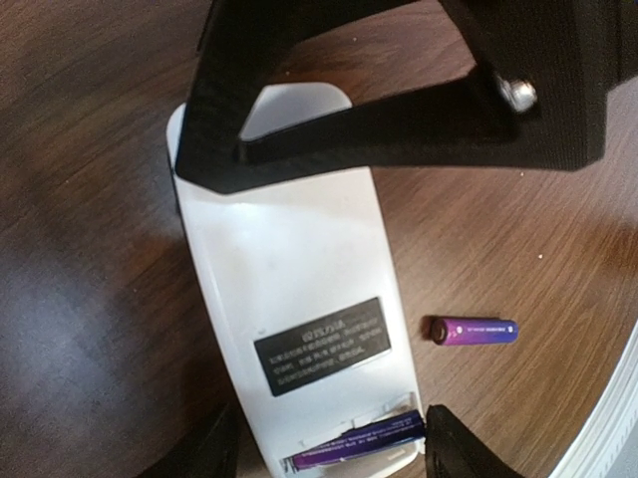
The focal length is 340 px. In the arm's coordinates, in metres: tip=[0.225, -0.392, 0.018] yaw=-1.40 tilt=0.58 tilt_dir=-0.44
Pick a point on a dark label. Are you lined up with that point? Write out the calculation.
Dark label: at (313, 351)
Spot straight below the gripper: (330, 422)
Offset right in the image ≈ -0.007 m
Offset up in the image ≈ 0.026 m
Image right, in the arm's axes = (cos(yaw), sin(yaw)) = (cos(-1.40), sin(-1.40)) = (0.170, -0.985)
Image up, in the arm's axes = (-sin(yaw), cos(yaw)) = (0.985, 0.170)
Move = offset right * image right + offset up * image up = -0.007 * (0.170, -0.985) + 0.026 * (0.985, 0.170) = (0.024, 0.011) m
New position = tip + move = (0.225, -0.392) + (0.024, 0.011) = (0.249, -0.381) m
Length of the move = sqrt(0.024^2 + 0.011^2) = 0.026 m
Lined up (within 0.02 m)? 0.026 >= 0.02, so no
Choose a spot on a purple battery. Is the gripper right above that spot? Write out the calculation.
Purple battery: at (449, 331)
Spot straight below the gripper: (330, 422)
Offset right in the image ≈ 0.047 m
Offset up in the image ≈ 0.024 m
Image right, in the arm's axes = (cos(yaw), sin(yaw)) = (cos(-1.40), sin(-1.40)) = (0.170, -0.985)
Image up, in the arm's axes = (-sin(yaw), cos(yaw)) = (0.985, 0.170)
Move = offset right * image right + offset up * image up = 0.047 * (0.170, -0.985) + 0.024 * (0.985, 0.170) = (0.032, -0.042) m
New position = tip + move = (0.225, -0.392) + (0.032, -0.042) = (0.257, -0.434) m
Length of the move = sqrt(0.032^2 + (-0.042)^2) = 0.053 m
Lined up (within 0.02 m)? 0.053 >= 0.02, so no
